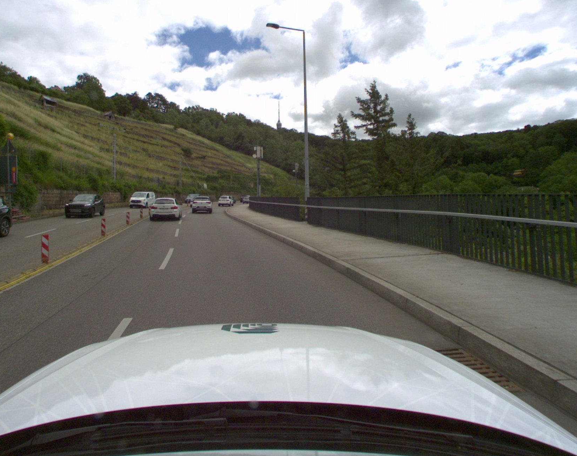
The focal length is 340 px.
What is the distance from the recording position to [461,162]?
17257mm

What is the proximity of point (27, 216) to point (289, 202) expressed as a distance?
15.6m

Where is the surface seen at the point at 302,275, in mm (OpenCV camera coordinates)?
(230, 885, 6744)

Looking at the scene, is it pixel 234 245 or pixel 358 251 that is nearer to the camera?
pixel 358 251

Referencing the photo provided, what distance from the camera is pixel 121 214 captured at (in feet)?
87.1

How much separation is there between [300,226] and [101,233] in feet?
27.7

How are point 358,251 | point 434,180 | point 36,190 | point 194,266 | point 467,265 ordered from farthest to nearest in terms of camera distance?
point 36,190, point 434,180, point 358,251, point 194,266, point 467,265

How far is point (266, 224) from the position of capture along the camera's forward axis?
643 inches

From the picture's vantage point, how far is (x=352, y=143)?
3158cm

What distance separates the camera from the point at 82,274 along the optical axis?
655cm

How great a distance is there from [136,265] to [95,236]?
6.20 m

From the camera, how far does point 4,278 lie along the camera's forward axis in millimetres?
6255

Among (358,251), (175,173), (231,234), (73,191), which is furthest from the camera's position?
(175,173)

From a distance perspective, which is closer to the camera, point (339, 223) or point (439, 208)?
point (439, 208)

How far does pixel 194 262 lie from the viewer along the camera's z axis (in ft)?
25.9

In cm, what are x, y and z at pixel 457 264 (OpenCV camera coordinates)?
(310, 64, 693)

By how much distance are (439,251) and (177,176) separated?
72.3 metres

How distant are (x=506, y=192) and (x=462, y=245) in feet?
5.14

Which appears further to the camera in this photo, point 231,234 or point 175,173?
point 175,173

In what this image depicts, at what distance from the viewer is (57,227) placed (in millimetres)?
15450

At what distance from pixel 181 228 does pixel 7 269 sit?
9102mm

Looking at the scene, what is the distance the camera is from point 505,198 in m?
6.71

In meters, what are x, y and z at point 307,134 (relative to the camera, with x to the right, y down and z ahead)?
(0.94, -4.85, 17.75)
